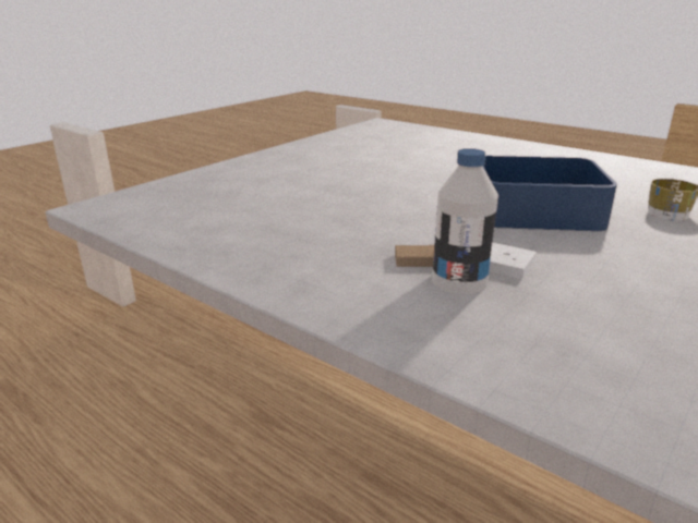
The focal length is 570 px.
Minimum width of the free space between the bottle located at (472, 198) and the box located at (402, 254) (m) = 0.006 meters
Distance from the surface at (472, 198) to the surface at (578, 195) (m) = 0.269 meters
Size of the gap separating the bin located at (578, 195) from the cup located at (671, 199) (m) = 0.073 meters
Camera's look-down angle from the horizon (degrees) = 26 deg
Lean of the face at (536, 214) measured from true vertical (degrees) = 0 deg
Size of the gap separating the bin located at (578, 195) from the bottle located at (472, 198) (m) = 0.149 meters
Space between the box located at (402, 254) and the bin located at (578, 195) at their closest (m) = 0.129 meters
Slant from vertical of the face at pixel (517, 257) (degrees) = 90 deg
